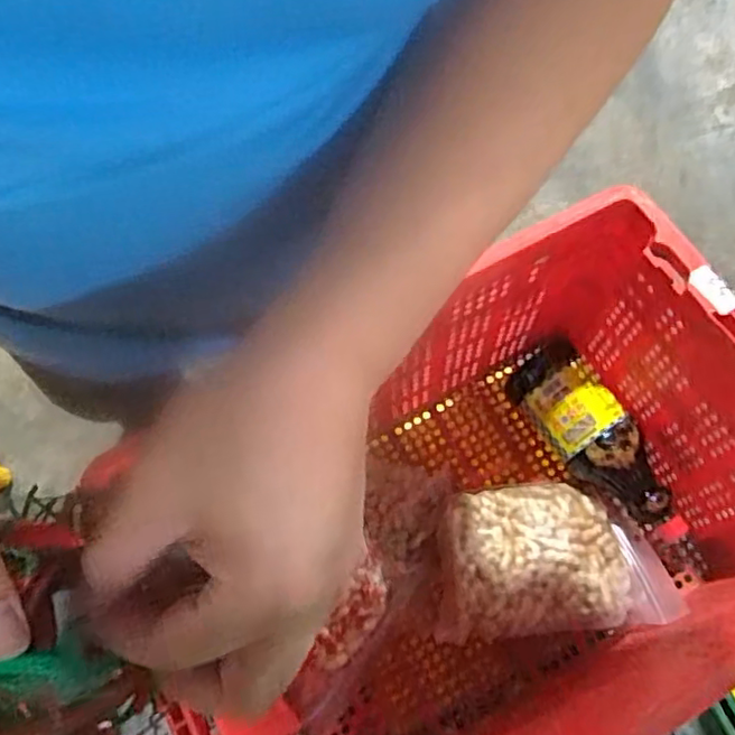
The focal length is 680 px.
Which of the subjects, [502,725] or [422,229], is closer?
[422,229]

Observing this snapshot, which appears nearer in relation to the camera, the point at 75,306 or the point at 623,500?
the point at 75,306

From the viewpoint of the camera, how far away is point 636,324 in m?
0.706

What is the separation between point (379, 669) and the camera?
811mm

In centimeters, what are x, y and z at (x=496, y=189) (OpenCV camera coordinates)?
(5.3, -7.3, 27.9)

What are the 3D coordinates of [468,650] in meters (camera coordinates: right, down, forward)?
(0.118, 0.327, 0.795)

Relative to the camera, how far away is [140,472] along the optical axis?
0.247 m

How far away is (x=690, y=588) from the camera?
31.42 inches

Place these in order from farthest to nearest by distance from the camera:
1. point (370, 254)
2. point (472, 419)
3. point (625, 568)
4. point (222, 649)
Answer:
point (472, 419)
point (625, 568)
point (370, 254)
point (222, 649)

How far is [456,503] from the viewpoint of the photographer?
2.576 ft

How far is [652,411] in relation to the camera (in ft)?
2.510

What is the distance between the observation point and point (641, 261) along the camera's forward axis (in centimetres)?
64.6

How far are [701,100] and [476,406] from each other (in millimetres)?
1108

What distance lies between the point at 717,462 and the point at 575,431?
0.145m

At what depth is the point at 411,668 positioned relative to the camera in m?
0.804

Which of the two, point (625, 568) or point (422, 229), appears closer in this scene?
point (422, 229)

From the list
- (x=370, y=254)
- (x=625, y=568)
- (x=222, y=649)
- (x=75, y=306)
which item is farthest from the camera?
(x=625, y=568)

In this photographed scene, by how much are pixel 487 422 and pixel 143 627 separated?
662 millimetres

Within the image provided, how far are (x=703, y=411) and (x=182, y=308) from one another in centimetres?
54.9

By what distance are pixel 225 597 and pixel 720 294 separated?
536mm

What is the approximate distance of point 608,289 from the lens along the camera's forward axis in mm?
720

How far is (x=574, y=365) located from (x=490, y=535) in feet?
0.713

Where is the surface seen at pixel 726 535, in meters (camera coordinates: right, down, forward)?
(0.389, 0.181, 0.742)
